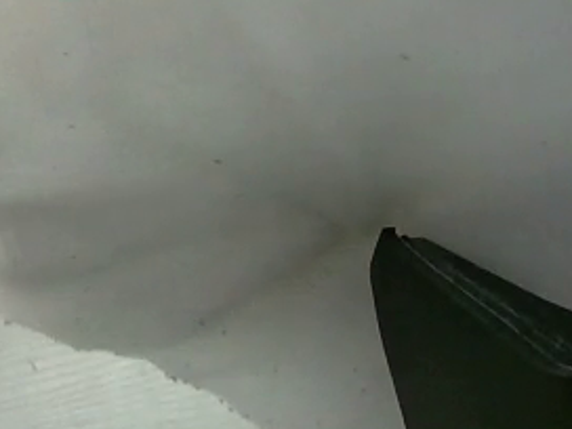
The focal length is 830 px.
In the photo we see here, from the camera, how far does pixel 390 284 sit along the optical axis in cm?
14.7

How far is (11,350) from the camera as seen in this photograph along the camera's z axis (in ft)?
1.08

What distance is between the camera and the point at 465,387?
11.8cm

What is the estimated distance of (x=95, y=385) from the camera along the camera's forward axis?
0.33 meters

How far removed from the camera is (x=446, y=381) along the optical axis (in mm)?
125

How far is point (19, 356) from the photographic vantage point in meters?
0.33
